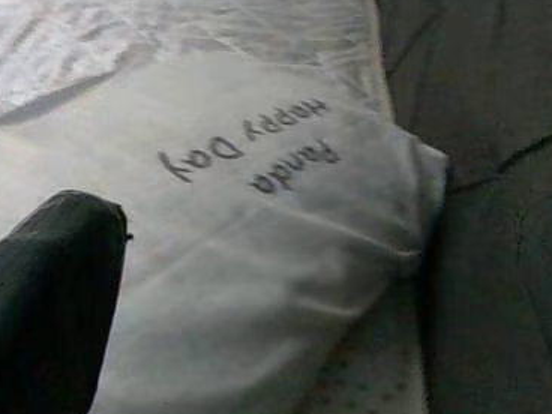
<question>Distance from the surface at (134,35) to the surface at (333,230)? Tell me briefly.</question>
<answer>Close to 54.8 centimetres.</answer>
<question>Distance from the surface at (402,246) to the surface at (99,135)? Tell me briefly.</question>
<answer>Close to 24.1 centimetres.</answer>
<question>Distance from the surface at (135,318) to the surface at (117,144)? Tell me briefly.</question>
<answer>Close to 13.1 centimetres.</answer>
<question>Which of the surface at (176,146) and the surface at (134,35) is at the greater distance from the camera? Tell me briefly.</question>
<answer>The surface at (134,35), by depth.</answer>
